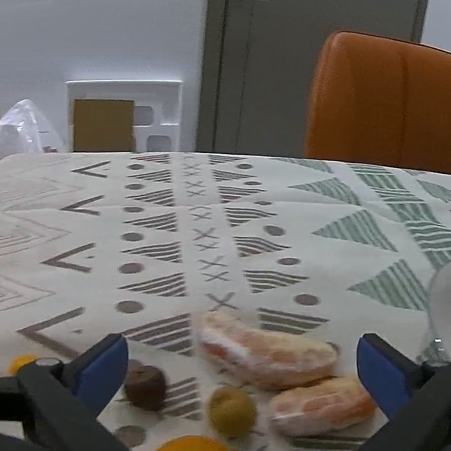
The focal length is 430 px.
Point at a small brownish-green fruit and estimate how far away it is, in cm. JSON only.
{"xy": [231, 409], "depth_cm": 20.7}
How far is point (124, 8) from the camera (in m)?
1.413
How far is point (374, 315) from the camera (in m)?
0.301
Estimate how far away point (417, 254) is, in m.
0.377
